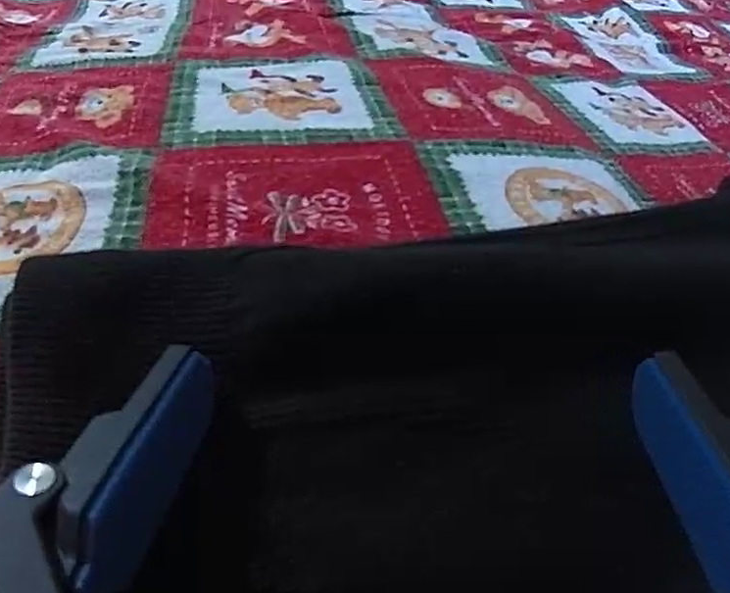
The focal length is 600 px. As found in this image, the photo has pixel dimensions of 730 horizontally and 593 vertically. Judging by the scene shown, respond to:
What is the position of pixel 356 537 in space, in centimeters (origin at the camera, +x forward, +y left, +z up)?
(10.5, 0.2, -4.5)

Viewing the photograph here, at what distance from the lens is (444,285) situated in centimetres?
13.4

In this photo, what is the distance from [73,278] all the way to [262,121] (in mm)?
131

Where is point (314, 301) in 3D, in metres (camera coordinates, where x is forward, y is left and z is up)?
(0.127, 0.011, -0.001)

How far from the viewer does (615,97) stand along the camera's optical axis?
0.314 m

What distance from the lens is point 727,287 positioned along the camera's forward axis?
0.151 meters

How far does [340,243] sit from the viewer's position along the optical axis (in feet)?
0.585

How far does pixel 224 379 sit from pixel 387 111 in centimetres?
16.8

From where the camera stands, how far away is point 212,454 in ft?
0.361

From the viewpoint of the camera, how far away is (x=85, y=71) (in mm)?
266

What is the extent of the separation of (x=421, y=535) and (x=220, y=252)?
0.077 meters

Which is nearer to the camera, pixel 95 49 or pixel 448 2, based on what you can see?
pixel 95 49

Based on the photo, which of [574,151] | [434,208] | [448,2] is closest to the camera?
[434,208]

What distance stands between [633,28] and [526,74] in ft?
0.626

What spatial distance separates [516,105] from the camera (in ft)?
0.900

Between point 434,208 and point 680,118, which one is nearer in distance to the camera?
point 434,208

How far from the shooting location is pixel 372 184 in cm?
20.4

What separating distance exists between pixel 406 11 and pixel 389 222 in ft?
0.836

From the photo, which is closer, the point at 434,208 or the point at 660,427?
the point at 660,427

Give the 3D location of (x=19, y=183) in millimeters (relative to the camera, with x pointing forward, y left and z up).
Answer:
(186, 124, 35)

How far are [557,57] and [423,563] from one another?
1.171 ft

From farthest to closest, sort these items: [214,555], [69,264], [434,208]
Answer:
[434,208] → [69,264] → [214,555]

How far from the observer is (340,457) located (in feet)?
0.376
